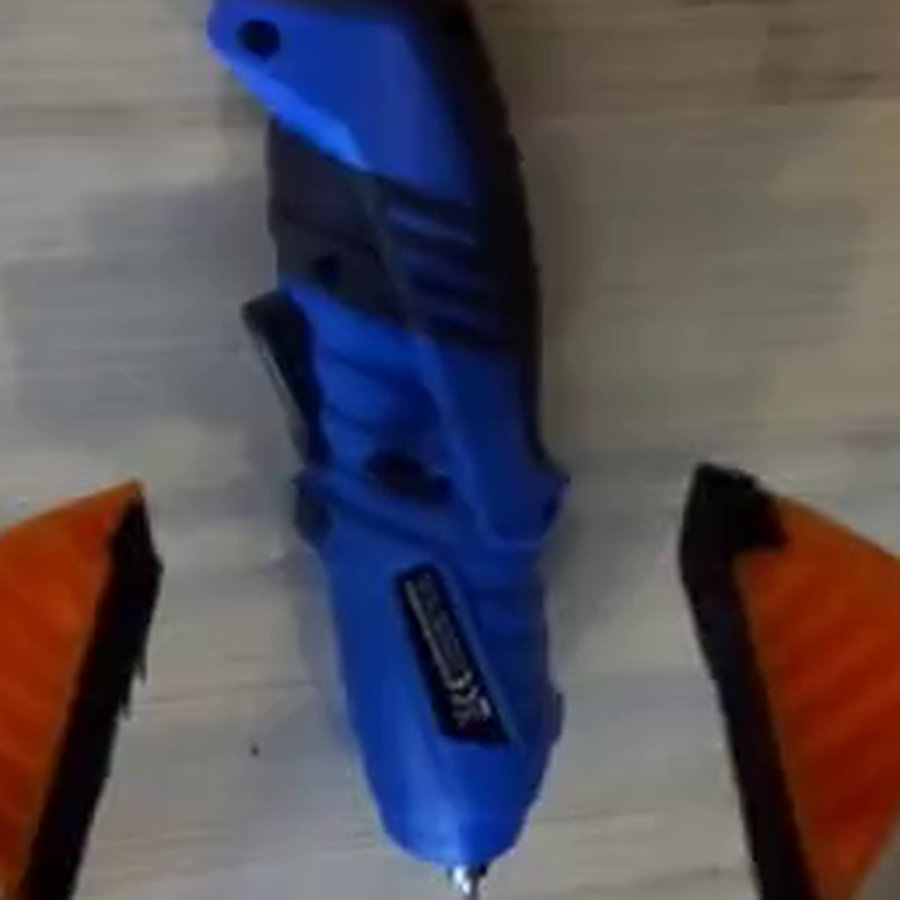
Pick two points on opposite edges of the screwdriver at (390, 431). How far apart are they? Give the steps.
Physical span ≈ 4.8 cm
Opposite edges: (295, 444), (538, 411)
Span in pixels = √((538 − 295)² + (444 − 411)²) = 245 px
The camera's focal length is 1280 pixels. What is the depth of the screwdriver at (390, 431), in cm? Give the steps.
Depth = focal length × physical span ÷ span in pixels = 1280 × 4.8 ÷ 245 = 25.1 cm
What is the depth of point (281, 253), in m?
0.234
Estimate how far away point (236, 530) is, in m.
0.289
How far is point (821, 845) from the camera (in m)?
0.105
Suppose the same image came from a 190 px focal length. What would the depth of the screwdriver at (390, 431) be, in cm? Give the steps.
Depth = focal length × physical span ÷ span in pixels = 190 × 4.8 ÷ 245 = 3.7 cm
